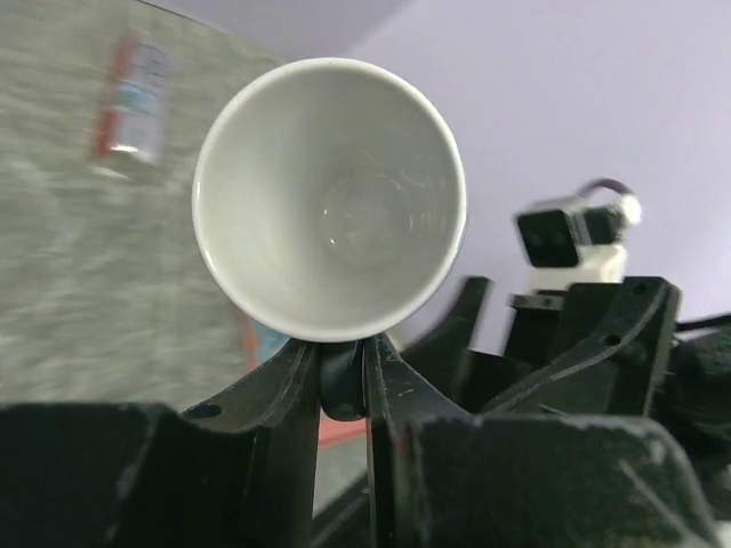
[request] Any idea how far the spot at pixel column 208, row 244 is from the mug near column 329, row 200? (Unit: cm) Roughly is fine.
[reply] 5 cm
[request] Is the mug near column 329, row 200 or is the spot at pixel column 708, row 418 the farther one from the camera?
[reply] The spot at pixel column 708, row 418
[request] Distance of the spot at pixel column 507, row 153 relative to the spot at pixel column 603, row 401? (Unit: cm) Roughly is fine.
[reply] 59 cm
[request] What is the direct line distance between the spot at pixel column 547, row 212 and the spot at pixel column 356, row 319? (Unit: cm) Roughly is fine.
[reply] 20 cm
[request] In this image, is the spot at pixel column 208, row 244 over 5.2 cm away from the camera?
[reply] Yes
